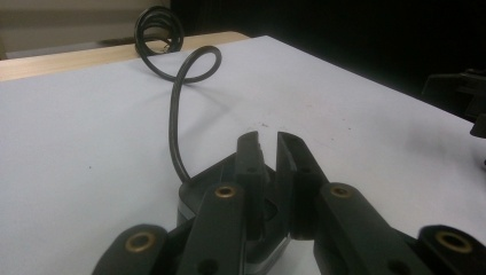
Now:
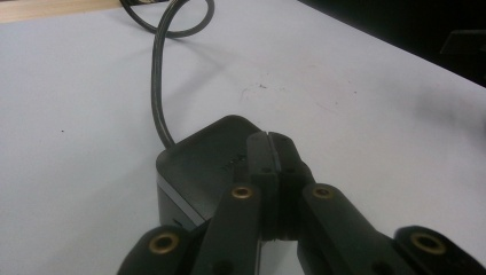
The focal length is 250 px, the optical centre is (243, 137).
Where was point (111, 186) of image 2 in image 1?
[132, 215]
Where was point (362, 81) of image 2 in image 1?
[356, 119]
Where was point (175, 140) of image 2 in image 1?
[190, 175]
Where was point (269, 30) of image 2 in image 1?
[269, 74]
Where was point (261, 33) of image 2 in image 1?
[262, 78]
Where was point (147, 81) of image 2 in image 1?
[162, 122]
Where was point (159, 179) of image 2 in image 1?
[181, 206]
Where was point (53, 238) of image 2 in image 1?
[82, 262]
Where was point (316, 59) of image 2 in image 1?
[313, 99]
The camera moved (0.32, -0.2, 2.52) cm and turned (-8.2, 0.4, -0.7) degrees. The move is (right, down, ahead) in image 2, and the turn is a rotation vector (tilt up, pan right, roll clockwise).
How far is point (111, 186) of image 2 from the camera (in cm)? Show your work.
Same point in image 1: (132, 215)
Lens distortion: small
Without the rotation = (132, 215) rotated by (8.2, -0.4, 0.7) degrees = (133, 176)
Disparity in x = 133 - 111 = 22 px
Pixels from centre = 133 - 243 = -110 px
Depth = (focal length * move right - pixels from centre * move ahead) / disparity = (250 * 0.32 - (-110) * 2.52) / 22 = (80 - (-277.2)) / 22 = 357.2 / 22 = 16.2 cm
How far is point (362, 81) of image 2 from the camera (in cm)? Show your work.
Same point in image 1: (356, 119)
Lens distortion: small
Without the rotation = (356, 119) rotated by (8.2, -0.4, 0.7) degrees = (357, 84)
Disparity in x = 357 - 362 = -5 px, too small to triangulate
Depth by eye: about 33.3 cm
